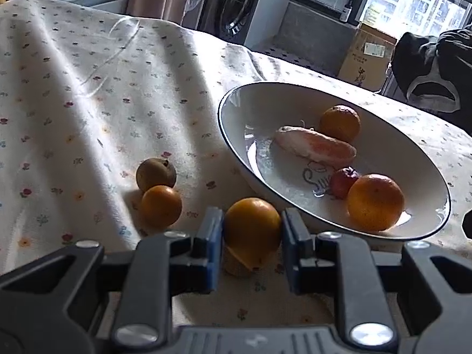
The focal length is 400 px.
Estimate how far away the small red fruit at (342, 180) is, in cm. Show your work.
Actual size: about 2.6 cm
Opposite edges: (333, 196), (350, 167)
Size in pixels = sqrt((350 - 333)^2 + (196 - 167)^2) = 34 px
Distance from the camera = focal length * actual size / size in pixels = 400 * 2.6 / 34 = 30.6 cm
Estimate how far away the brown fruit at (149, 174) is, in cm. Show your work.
Actual size: about 2.6 cm
Opposite edges: (135, 177), (175, 170)
Size in pixels = sqrt((175 - 135)^2 + (177 - 170)^2) = 41 px
Distance from the camera = focal length * actual size / size in pixels = 400 * 2.6 / 41 = 25.4 cm
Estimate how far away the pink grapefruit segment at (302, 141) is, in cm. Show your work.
Actual size: about 7.3 cm
Opposite edges: (275, 131), (352, 161)
Size in pixels = sqrt((352 - 275)^2 + (161 - 131)^2) = 83 px
Distance from the camera = focal length * actual size / size in pixels = 400 * 7.3 / 83 = 35.2 cm
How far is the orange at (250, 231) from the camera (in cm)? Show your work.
Actual size: about 2.1 cm
Opposite edges: (231, 253), (273, 206)
Size in pixels = sqrt((273 - 231)^2 + (253 - 206)^2) = 63 px
Distance from the camera = focal length * actual size / size in pixels = 400 * 2.1 / 63 = 13.3 cm
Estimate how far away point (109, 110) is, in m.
0.325
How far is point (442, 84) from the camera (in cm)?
117.0
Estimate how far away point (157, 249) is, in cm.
9.0
